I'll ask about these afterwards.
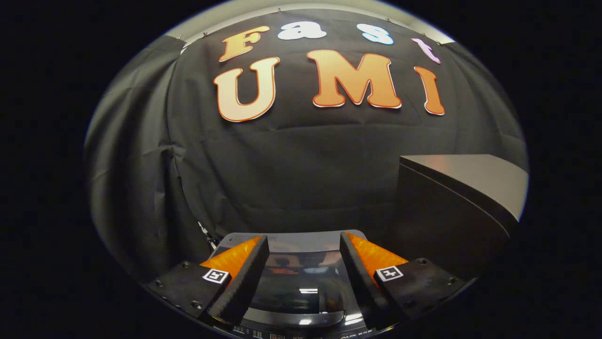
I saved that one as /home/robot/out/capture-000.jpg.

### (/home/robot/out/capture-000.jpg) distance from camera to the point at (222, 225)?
769 millimetres

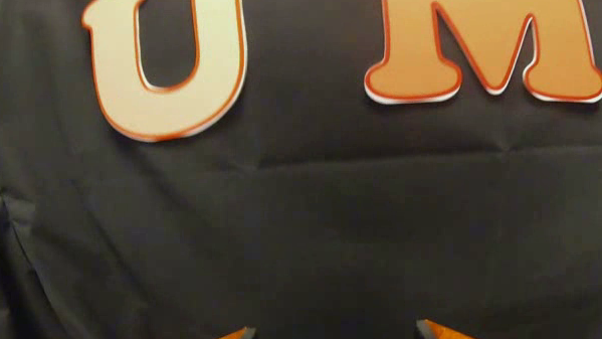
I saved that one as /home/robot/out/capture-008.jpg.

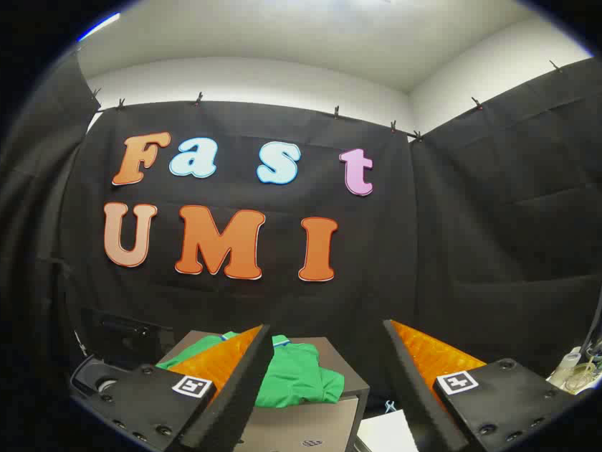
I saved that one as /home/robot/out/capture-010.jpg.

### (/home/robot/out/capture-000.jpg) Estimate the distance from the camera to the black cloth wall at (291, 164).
618 millimetres

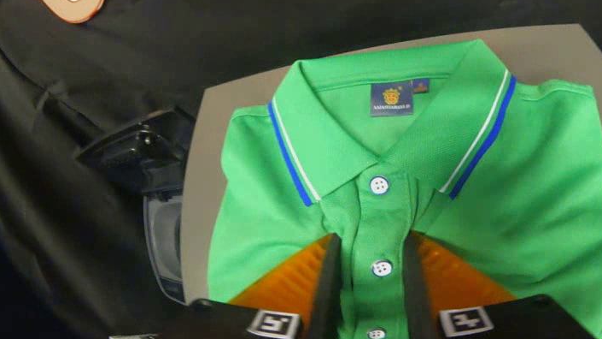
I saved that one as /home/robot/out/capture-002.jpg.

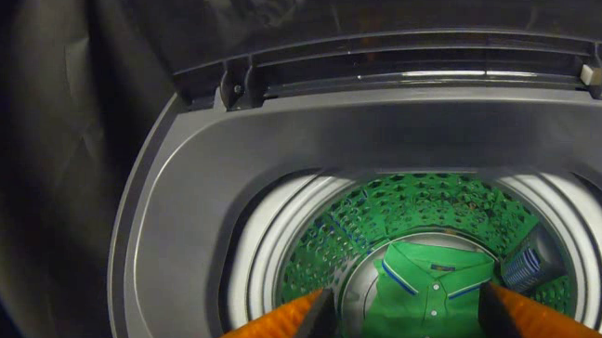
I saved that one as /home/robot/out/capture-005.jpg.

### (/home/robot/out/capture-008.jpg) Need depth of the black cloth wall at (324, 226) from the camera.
454 millimetres

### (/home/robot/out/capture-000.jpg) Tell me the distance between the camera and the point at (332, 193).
637 millimetres

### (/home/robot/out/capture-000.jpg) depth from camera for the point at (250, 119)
573 millimetres

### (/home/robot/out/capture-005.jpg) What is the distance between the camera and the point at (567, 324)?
68 millimetres

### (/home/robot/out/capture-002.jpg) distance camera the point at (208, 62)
705 millimetres

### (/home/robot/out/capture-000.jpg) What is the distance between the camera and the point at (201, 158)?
654 millimetres

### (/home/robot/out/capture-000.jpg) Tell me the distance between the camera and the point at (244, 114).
568 millimetres

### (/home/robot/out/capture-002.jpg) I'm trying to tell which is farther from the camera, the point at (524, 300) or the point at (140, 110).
The point at (140, 110)

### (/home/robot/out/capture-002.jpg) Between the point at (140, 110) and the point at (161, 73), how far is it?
303 millimetres

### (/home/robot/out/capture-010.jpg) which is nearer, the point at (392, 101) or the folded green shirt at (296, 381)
The folded green shirt at (296, 381)

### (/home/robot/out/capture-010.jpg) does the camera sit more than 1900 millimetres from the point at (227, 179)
No

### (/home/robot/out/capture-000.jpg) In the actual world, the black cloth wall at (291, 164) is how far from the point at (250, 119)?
283 millimetres

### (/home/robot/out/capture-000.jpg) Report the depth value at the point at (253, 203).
704 millimetres

